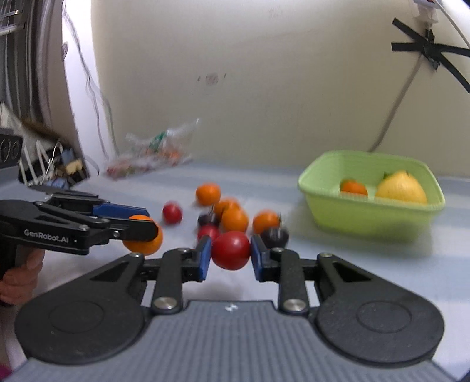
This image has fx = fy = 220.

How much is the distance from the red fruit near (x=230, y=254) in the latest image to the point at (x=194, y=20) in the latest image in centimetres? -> 58.1 cm.
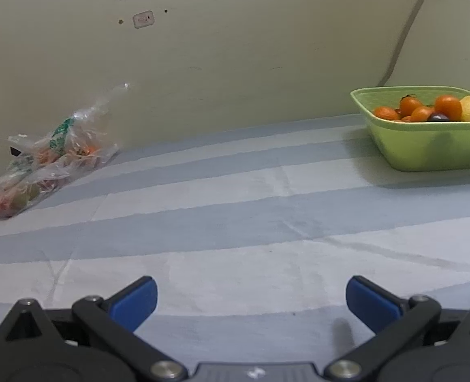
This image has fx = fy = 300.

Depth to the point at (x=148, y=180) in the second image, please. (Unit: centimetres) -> 38.0 cm.
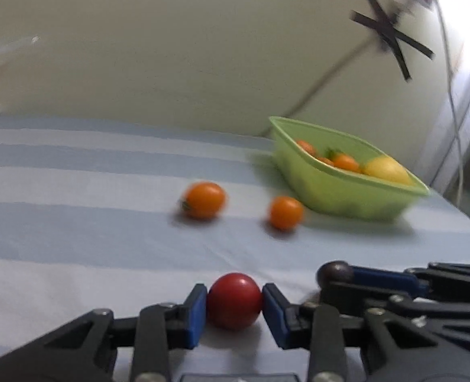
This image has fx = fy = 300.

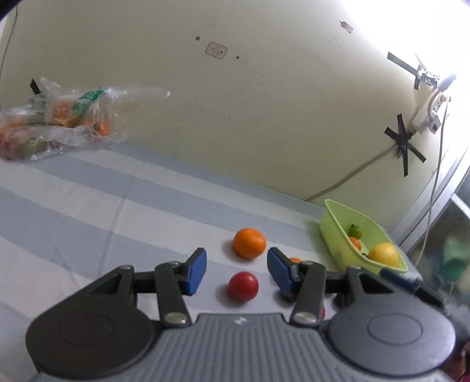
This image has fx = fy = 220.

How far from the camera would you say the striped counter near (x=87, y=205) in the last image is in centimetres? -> 21.5 cm.
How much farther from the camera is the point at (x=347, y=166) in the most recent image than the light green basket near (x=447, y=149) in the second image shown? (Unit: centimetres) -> 25.6 cm.
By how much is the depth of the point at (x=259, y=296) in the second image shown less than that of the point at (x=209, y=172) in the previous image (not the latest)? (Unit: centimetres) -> 14.2 cm.
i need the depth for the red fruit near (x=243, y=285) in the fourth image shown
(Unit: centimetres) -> 19.8 cm.
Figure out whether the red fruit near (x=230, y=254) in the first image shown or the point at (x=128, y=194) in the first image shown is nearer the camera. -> The red fruit near (x=230, y=254) in the first image shown.
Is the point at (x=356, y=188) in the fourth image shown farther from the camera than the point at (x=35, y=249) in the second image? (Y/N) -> Y.
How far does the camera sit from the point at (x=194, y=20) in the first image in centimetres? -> 44.2 cm.
